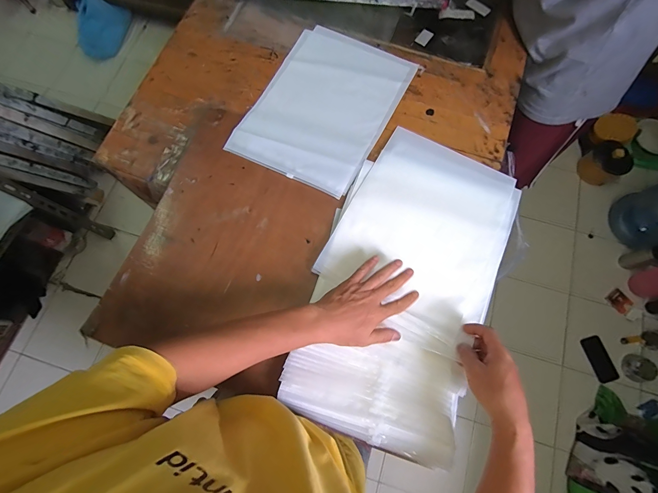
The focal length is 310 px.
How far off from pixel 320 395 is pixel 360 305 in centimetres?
14.4

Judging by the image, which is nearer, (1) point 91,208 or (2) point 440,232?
(2) point 440,232

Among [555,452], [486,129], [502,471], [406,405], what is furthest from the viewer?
[555,452]

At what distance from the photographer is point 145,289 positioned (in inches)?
20.83

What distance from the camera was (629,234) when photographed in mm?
1409

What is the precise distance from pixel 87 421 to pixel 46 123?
1.49 metres

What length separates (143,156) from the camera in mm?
628

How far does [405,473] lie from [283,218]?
1.10m

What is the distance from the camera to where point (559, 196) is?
155.6 cm

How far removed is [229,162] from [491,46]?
63.7 cm

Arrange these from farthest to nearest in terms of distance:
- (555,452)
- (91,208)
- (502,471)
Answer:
(91,208) → (555,452) → (502,471)

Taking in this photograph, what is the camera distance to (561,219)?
1.50 m

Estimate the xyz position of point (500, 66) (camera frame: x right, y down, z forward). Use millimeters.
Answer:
(376, -394, 689)

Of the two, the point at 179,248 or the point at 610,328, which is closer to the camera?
the point at 179,248

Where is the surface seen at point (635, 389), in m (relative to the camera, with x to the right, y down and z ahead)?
(1.236, 0.578, 1.270)

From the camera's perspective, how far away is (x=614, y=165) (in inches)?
57.39

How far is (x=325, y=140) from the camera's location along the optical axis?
24.00 inches

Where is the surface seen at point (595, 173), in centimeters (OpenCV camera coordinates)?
(127.6, -35.0, 150.5)

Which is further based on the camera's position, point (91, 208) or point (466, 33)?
point (91, 208)

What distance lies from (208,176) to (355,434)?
1.644 feet

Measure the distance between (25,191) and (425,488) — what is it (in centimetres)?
170.6

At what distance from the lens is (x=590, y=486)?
1123 mm

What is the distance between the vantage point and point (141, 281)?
535mm
